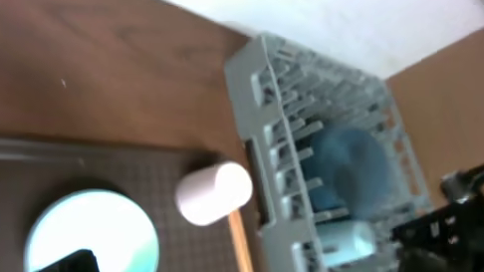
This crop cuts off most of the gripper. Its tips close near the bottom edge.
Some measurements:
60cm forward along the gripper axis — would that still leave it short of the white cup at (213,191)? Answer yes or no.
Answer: no
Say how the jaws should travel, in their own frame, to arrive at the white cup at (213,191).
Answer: In the end effector's own frame, reaching the white cup at (213,191) takes a move of 4cm to the left, 15cm down and 27cm forward.
